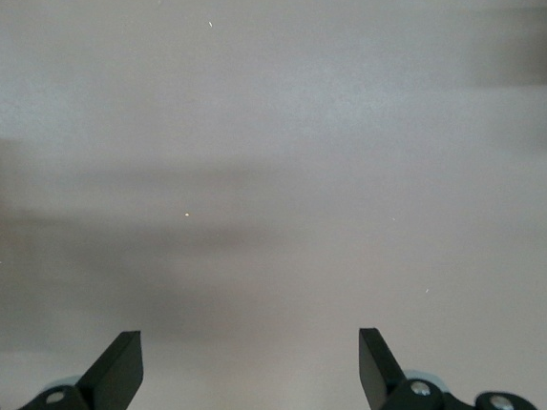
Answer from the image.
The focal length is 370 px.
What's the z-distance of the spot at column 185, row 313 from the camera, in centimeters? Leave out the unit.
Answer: 60.0
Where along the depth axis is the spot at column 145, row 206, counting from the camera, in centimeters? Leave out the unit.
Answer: 56.7
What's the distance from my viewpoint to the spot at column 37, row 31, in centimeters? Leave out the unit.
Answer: 52.2
